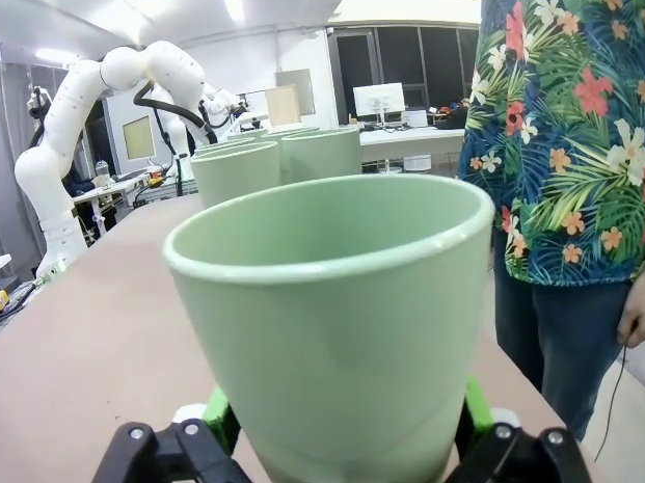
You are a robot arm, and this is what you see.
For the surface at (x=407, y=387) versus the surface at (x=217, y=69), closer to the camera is the surface at (x=407, y=387).
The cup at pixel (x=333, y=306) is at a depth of 2.3 inches.
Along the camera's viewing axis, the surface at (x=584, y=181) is 13.6 inches out.
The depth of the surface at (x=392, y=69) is 198.9 inches.
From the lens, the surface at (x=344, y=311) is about 2.4 inches away.
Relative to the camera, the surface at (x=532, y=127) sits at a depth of 15.3 inches.
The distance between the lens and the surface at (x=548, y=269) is 15.9 inches.
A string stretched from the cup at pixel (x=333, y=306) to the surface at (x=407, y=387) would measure 1.0 inches.
